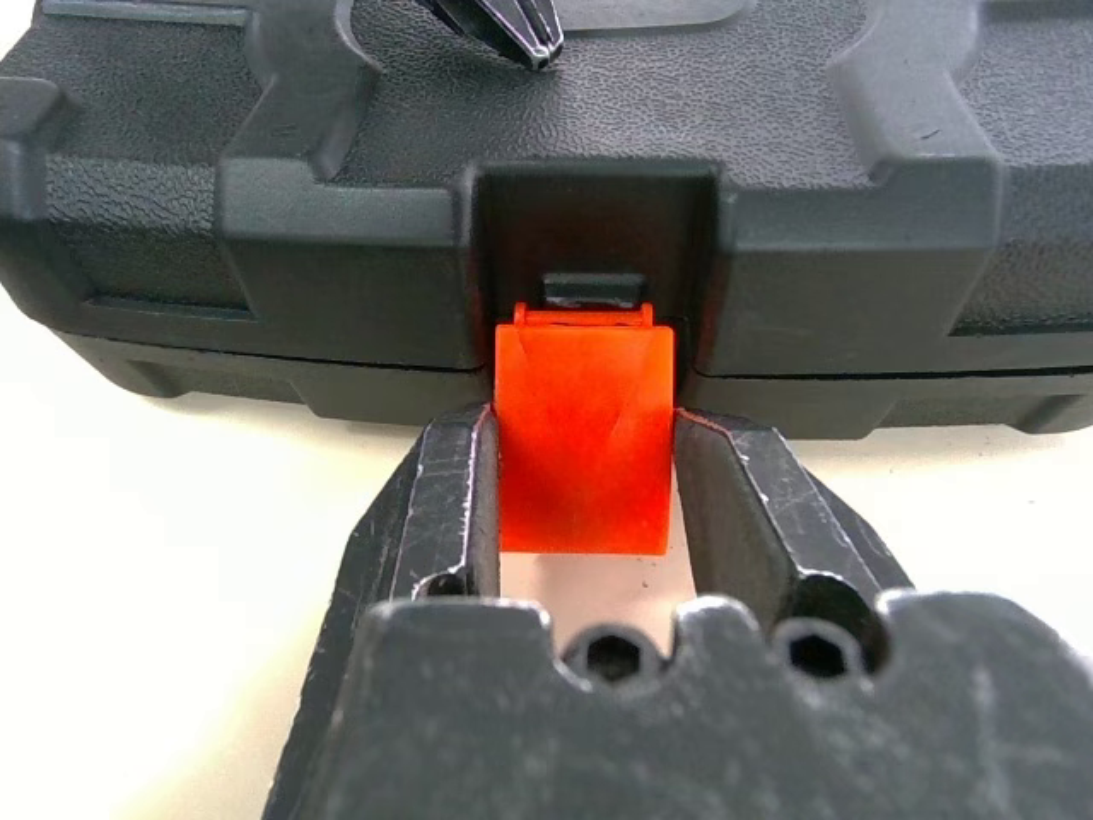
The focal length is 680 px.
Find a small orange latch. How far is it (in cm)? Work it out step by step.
Location: (586, 376)
Edges: (584, 311), (584, 552)
Span in pixels = 552 - 311 = 241 px
True span ≈ 3.8 cm
Depth = focal length * true span / span in pixels = 680 * 3.8 / 241 = 10.7 cm
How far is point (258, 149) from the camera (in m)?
0.10
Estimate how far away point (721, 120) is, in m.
0.10
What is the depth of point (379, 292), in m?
0.10
